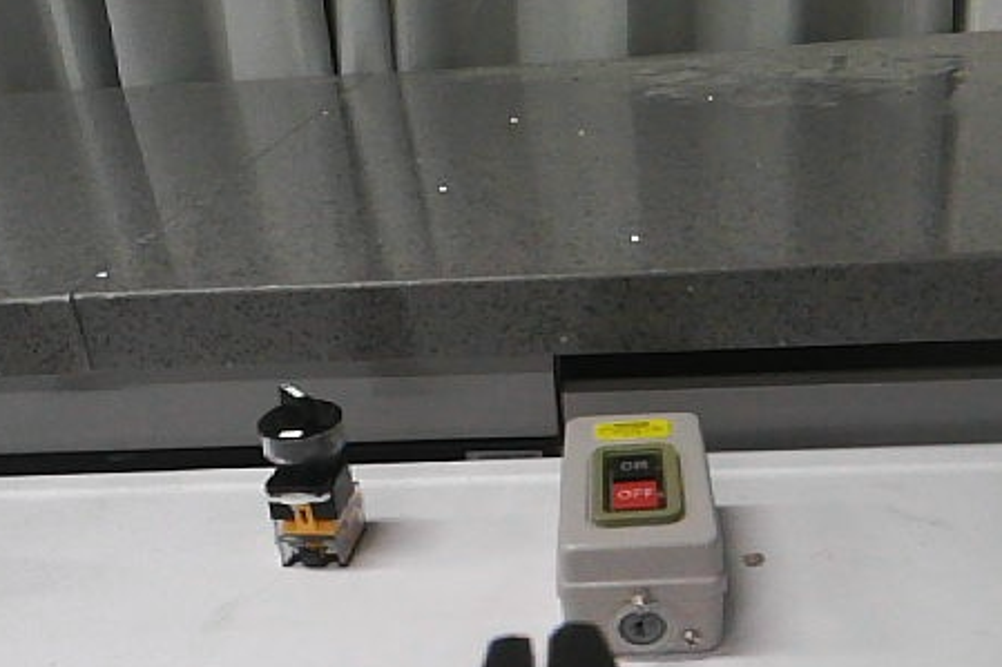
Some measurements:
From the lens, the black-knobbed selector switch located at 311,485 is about 18 in away.
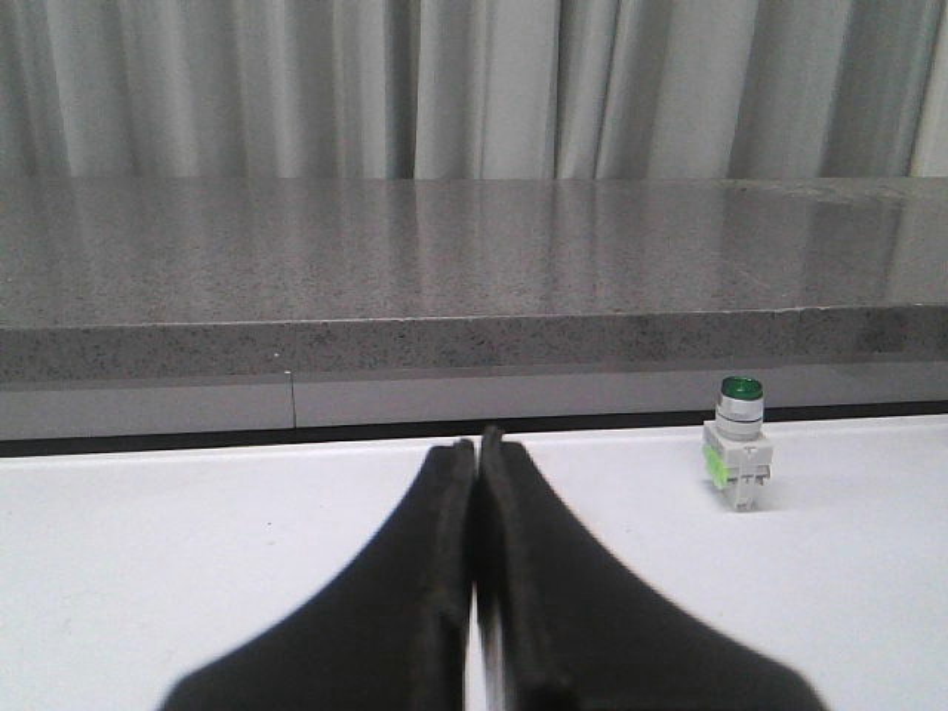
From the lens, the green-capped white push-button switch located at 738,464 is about 18 in away.
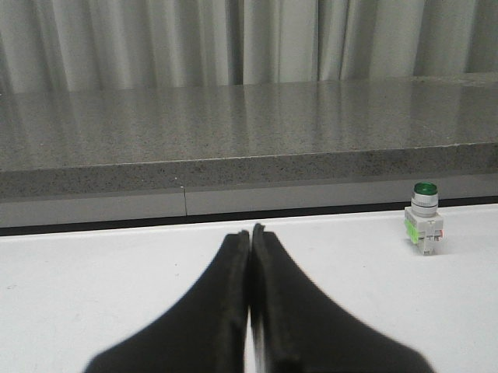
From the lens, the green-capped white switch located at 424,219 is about 17 in away.
